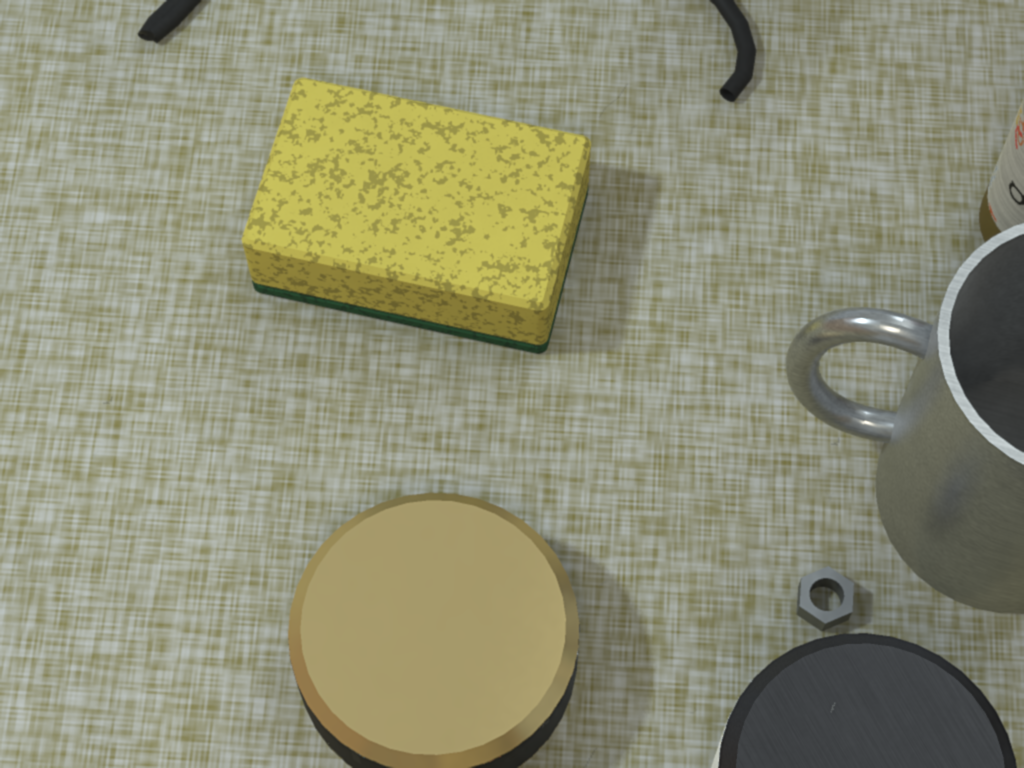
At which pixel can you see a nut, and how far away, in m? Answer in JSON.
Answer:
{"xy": [832, 583], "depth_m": 0.642}

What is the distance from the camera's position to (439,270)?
0.654 meters

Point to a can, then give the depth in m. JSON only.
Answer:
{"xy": [434, 636], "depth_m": 0.605}

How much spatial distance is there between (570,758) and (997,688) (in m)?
0.131

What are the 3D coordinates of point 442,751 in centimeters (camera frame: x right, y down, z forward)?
(-2.0, 10.4, 59.1)

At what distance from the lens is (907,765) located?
51.3 cm

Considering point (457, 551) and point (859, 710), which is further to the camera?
point (457, 551)

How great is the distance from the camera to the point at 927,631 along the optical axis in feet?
2.104

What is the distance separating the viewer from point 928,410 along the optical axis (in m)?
0.579

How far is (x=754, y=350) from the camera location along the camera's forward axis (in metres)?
0.681

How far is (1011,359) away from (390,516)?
20.2 centimetres

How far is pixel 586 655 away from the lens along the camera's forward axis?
25.14 inches

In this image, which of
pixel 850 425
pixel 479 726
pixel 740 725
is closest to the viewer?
pixel 740 725

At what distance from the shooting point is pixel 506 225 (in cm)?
66.0

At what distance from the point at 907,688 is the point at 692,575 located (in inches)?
5.36

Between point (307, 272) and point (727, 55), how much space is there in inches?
6.77

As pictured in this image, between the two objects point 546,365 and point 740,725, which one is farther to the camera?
point 546,365

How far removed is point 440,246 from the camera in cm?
65.7

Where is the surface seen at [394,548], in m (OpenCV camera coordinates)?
(-0.035, 0.048, 0.616)
